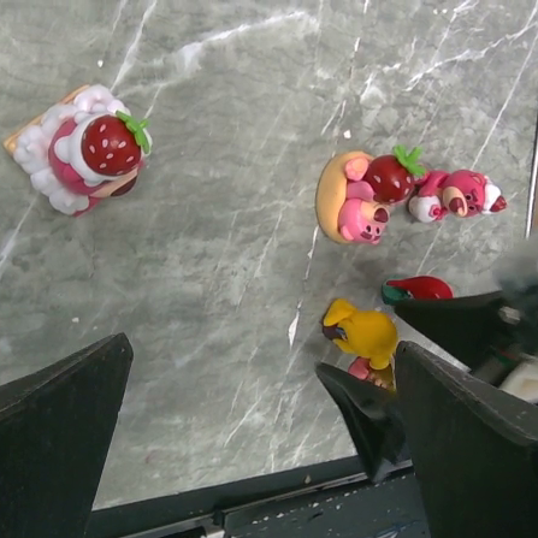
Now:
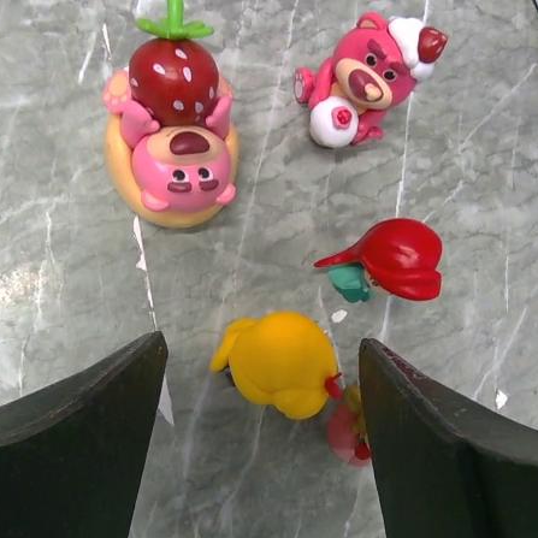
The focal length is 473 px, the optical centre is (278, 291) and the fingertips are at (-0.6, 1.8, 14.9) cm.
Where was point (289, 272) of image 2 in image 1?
[368, 279]
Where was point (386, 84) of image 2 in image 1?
[467, 210]
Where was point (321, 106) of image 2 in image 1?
[428, 199]
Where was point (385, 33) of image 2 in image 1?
[482, 188]
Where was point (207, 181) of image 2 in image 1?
[377, 235]
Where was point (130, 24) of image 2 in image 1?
[356, 104]
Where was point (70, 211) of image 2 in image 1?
[291, 212]
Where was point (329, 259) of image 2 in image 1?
[392, 281]
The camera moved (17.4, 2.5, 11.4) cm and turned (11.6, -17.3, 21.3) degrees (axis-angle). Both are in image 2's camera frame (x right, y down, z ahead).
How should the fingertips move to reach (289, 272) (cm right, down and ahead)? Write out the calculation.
Match in image 1: (368, 279)
Lens distortion: small
With the camera's turn undone = (368, 279) rotated by (-11.6, 17.3, -21.3) degrees = (535, 313)
Parallax in x = 535 − 289 = 246 px
Pixels from centre = 535 − 278 = 257 px
Depth = (focal length × move right − pixels from centre × move ahead) ÷ parallax = (473 × 17.4 − 257 × 11.4) ÷ 246 = (8230.2 − 2929.8) ÷ 246 = 5300.4 ÷ 246 = 21.5 cm
Right of the camera = (x − centre x) × depth ÷ focal length = (289 − 278) × 21.5 ÷ 473 = 0.5 cm
Down from the camera = (y − centre y) × depth ÷ focal length = (272 − 291) × 21.5 ÷ 473 = -0.9 cm
Offset = (right, down, depth) − fingertips = (0.5, -0.9, 21.5) − (-0.6, 1.8, 14.9) = (1.1, -2.7, 6.6) cm
If I closed now, would that point be between the fingertips? no
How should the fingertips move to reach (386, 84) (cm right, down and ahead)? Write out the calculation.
Match in image 1: (467, 210)
Lens distortion: small
With the camera's turn undone = (467, 210) rotated by (-11.6, 17.3, -21.3) degrees = (615, 199)
Parallax in x = 615 − 386 = 229 px
Pixels from centre = 615 − 278 = 337 px
Depth = (focal length × move right − pixels from centre × move ahead) ÷ parallax = (473 × 17.4 − 337 × 11.4) ÷ 229 = (8230.2 − 3841.8) ÷ 229 = 4388.4 ÷ 229 = 19.2 cm
Right of the camera = (x − centre x) × depth ÷ focal length = (386 − 278) × 19.2 ÷ 473 = 4.4 cm
Down from the camera = (y − centre y) × depth ÷ focal length = (84 − 291) × 19.2 ÷ 473 = -8.4 cm
Offset = (right, down, depth) − fingertips = (4.4, -8.4, 19.2) − (-0.6, 1.8, 14.9) = (5.0, -10.2, 4.3) cm
If I closed now, would that point be between the fingertips? no
